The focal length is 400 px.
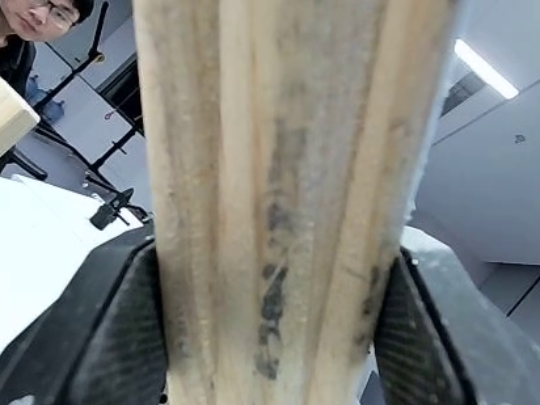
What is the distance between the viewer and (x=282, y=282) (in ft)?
0.221

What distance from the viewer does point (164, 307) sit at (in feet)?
0.254

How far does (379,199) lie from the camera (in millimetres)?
62

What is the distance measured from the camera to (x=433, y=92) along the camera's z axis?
0.056 meters

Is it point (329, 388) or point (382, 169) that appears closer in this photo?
point (382, 169)

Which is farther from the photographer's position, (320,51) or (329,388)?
(329,388)

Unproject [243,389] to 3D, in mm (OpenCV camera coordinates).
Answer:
(-5, 38, 81)

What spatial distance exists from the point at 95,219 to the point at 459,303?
1.134 m

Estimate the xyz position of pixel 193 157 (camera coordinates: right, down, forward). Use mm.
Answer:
(-12, -7, 62)

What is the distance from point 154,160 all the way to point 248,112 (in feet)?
0.059

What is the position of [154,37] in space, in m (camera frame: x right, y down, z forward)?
(-0.016, -0.023, 0.057)

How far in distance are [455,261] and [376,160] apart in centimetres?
2.5

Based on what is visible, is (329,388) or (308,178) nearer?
(308,178)

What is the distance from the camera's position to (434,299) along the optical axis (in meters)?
0.060

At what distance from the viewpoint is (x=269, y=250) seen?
0.213 feet

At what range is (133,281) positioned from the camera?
0.068 m

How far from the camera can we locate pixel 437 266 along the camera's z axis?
0.067 meters

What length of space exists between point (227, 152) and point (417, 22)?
3.1 centimetres

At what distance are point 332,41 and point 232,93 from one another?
15 mm

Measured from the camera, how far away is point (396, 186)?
2.39 inches
